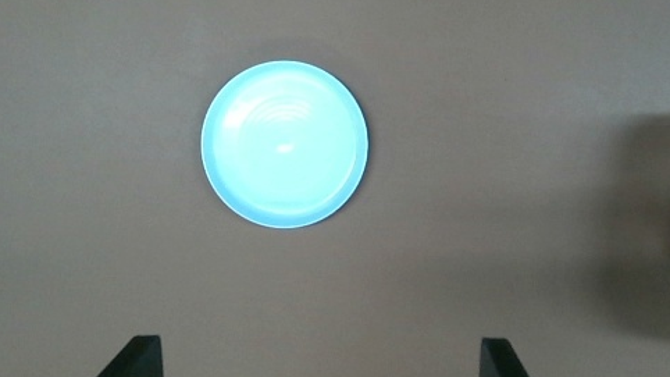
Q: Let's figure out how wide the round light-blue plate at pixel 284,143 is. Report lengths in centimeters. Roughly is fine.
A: Around 19 cm across.
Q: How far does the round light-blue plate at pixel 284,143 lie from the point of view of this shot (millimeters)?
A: 613 mm or so.
